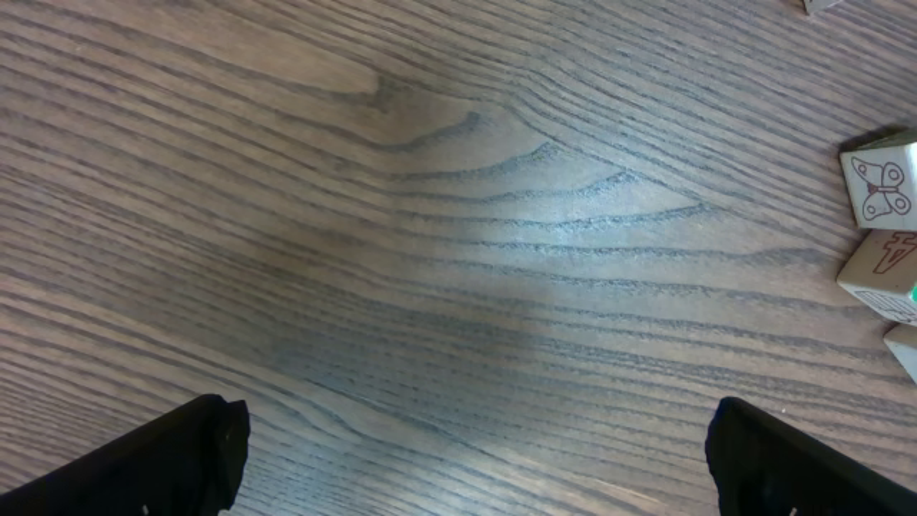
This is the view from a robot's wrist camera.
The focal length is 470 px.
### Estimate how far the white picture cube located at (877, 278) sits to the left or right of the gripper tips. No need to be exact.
Right by 6 in.

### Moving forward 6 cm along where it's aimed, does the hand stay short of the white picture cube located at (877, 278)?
Yes.

